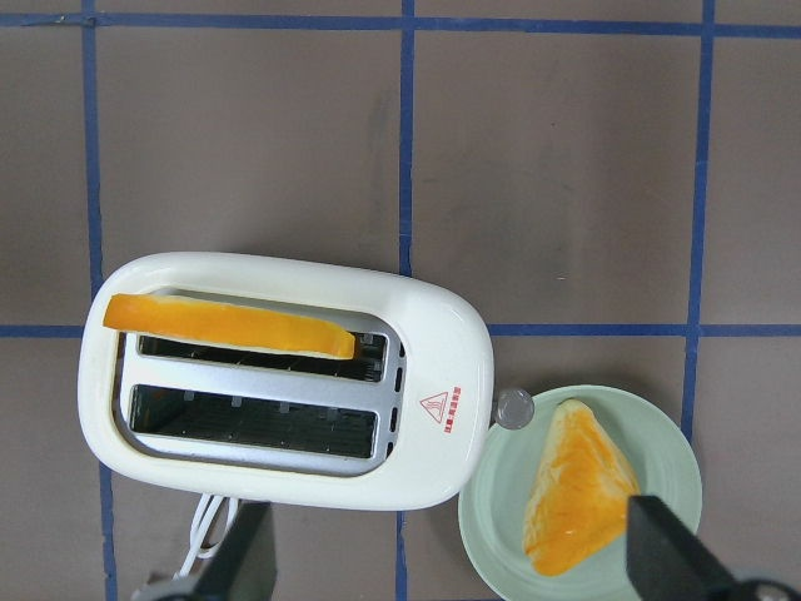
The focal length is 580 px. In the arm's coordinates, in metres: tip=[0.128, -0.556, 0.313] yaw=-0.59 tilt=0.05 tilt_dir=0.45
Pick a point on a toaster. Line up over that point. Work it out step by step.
Toaster: pixel (379, 428)
Spot straight below the gripper: (419, 397)
Offset right in the picture: about -0.021 m
Offset up in the picture: about -0.017 m
Picture right, in the arm's axes = (cos(yaw), sin(yaw)) = (cos(-0.59), sin(-0.59)) = (0.831, -0.556)
Picture up, in the arm's axes = (-sin(yaw), cos(yaw)) = (0.556, 0.831)
Move = offset right * picture right + offset up * picture up = -0.021 * (0.831, -0.556) + (-0.017) * (0.556, 0.831) = (-0.027, -0.002) m
Goal = tip + move = (0.128, -0.556) + (-0.027, -0.002) = (0.101, -0.558) m
Distance to move = sqrt((-0.027)^2 + (-0.002)^2) = 0.027 m
Lined up before moving (within 0.02 m)? 0.027 >= 0.02, so no
